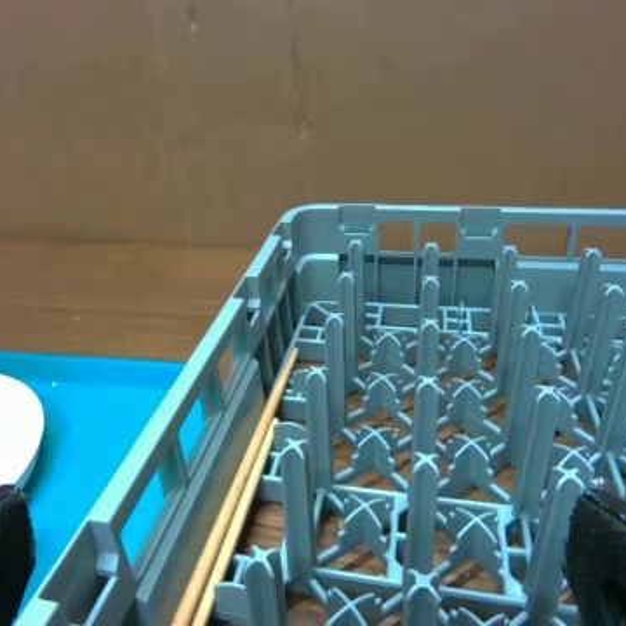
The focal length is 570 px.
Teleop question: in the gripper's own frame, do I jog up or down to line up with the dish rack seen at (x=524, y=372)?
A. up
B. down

B.

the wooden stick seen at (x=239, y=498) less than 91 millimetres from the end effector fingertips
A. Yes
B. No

B.

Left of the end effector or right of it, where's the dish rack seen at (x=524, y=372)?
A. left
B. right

B.

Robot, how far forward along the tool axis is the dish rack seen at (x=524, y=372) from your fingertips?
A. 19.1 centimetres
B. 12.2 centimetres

A.

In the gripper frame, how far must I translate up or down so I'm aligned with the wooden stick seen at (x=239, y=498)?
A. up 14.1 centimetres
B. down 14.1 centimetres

B.

